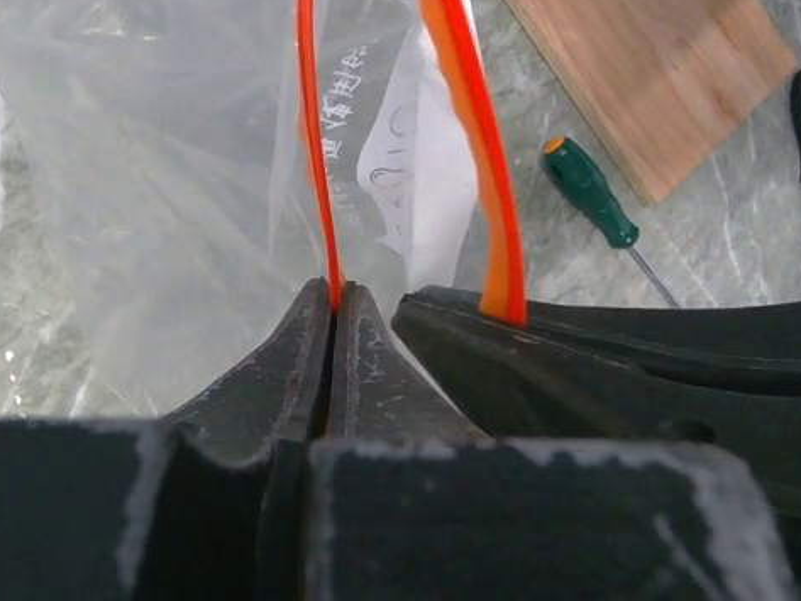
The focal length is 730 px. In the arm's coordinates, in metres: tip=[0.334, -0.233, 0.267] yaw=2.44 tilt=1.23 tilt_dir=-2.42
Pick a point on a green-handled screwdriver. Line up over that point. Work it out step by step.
Green-handled screwdriver: pixel (571, 166)
Going straight down, the gripper lands at: (169, 384)
Error right in the image ≈ 0.237 m
Error up in the image ≈ 0.147 m
Image right, in the arm's axes = (cos(yaw), sin(yaw)) = (cos(2.44), sin(2.44)) = (-0.764, 0.645)
Image up, in the arm's axes = (-sin(yaw), cos(yaw)) = (-0.645, -0.764)
Move = error right · image right + error up · image up = 0.237 · (-0.764, 0.645) + 0.147 · (-0.645, -0.764) = (-0.276, 0.041) m
New position = tip + move = (0.334, -0.233) + (-0.276, 0.041) = (0.058, -0.192) m
Distance to move = √((-0.276)² + 0.041²) = 0.279 m
Lined up before the move (within 0.02 m)? 0.279 ≥ 0.02, so no
